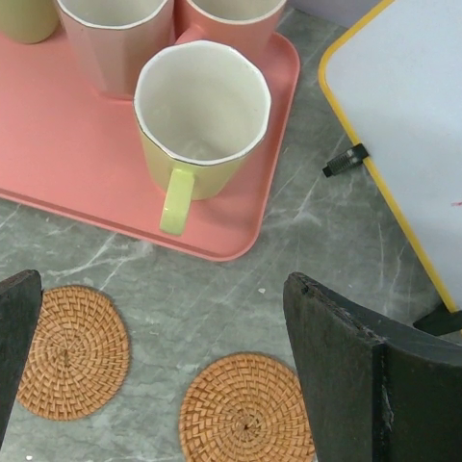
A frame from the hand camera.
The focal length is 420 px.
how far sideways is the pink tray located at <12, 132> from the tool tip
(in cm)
13.7 centimetres left.

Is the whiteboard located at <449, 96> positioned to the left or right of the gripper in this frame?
My answer: right.

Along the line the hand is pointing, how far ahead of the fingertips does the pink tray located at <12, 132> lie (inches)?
8.4 inches along the approach axis.

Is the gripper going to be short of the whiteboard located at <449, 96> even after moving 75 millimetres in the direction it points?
yes

